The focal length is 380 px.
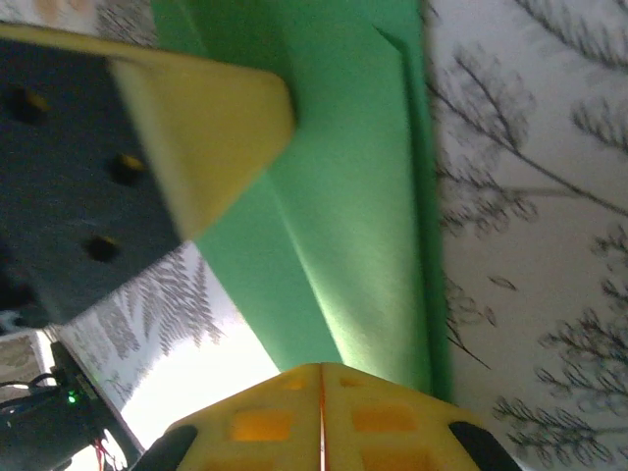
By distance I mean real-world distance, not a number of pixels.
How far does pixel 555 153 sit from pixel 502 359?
0.136 feet

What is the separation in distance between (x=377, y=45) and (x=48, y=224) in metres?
0.071

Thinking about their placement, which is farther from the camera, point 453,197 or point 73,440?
point 73,440

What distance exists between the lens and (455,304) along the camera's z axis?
81 mm

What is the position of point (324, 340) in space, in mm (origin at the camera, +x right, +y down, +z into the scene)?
(2, 31, 114)

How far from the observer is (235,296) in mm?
141

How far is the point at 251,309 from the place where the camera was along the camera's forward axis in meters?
0.136

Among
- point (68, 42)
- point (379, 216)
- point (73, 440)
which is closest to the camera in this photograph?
point (68, 42)

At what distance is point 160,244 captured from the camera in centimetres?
7.7

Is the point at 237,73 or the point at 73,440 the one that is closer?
the point at 237,73

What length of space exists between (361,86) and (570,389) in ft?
0.231

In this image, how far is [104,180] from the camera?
0.226 feet

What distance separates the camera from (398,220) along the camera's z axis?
8.3 centimetres

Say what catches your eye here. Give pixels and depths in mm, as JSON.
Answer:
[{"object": "paper", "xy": [344, 195], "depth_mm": 92}]

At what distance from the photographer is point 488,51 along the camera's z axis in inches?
2.48

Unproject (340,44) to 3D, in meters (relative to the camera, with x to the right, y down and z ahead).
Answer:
(0.005, -0.040, 0.079)

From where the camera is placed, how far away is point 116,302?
0.805 feet
